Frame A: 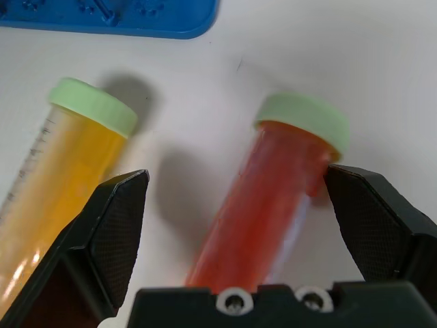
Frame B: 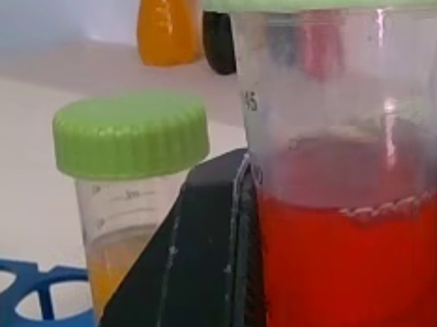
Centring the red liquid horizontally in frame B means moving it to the left.
